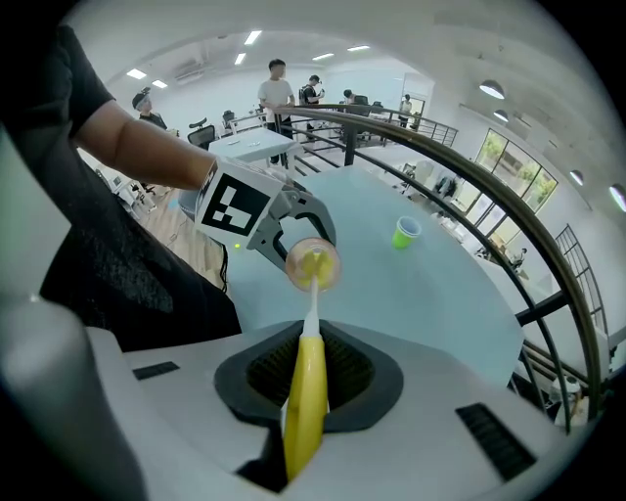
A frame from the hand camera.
distance to point 334,157 minus distance to point 332,235: 220cm
viewer distance to point 290,145: 115cm
point-to-point distance point 431,314–point 332,235: 37cm
depth of point 431,314: 32cm
farther of point 301,148 and point 405,153: point 405,153
measured depth of point 273,286: 38cm
est. distance point 290,145 to point 405,153: 347cm
